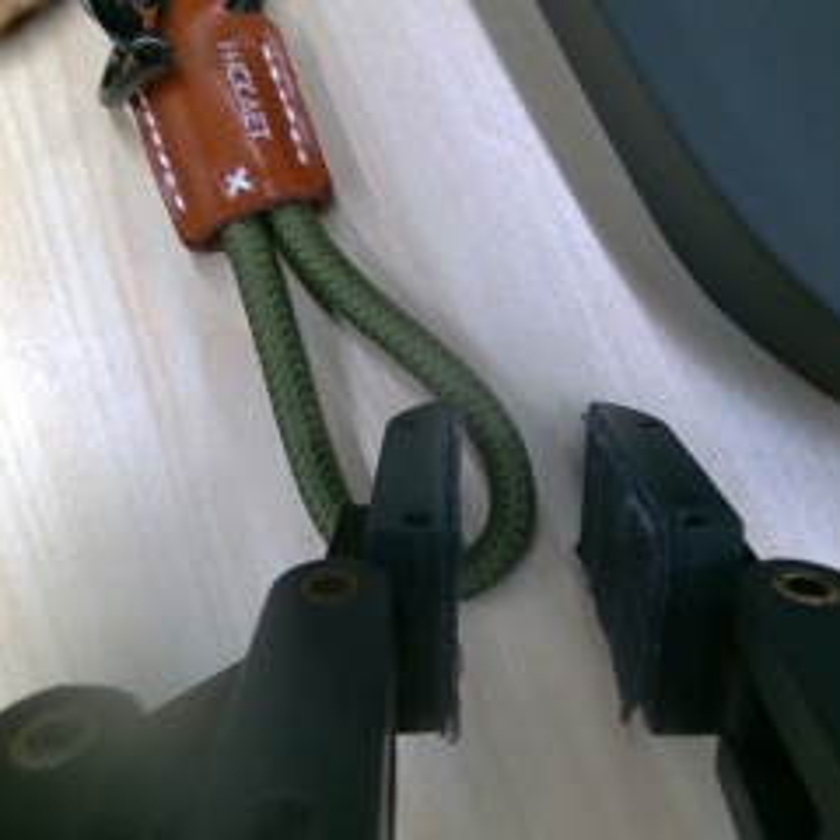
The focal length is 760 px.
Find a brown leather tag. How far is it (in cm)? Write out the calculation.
Position in the image: (236, 159)
Edges: (146, 141), (294, 88)
Span in the image = sqrt((294 - 146)**2 + (141 - 88)**2) = 157 px
Actual span ~ 2.5 cm
Depth = focal length * actual span / span in the image = 760 * 2.5 / 157 = 12.1 cm
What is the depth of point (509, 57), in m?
0.12
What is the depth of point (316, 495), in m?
0.11
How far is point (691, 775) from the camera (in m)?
0.11
